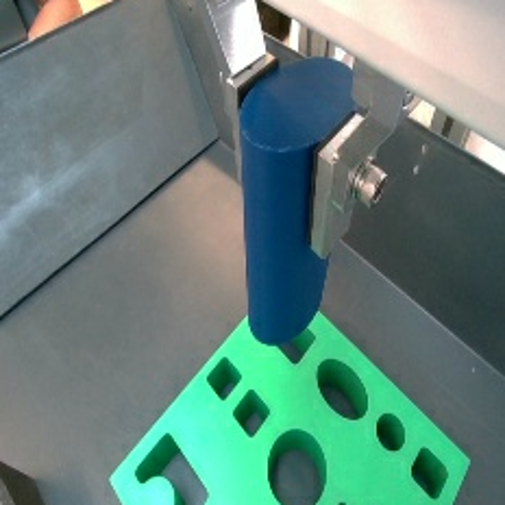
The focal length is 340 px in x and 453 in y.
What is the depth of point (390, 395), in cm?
33.7
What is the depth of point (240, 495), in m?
0.297
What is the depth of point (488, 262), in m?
0.351
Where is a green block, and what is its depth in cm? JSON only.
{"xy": [379, 462], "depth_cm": 30.9}
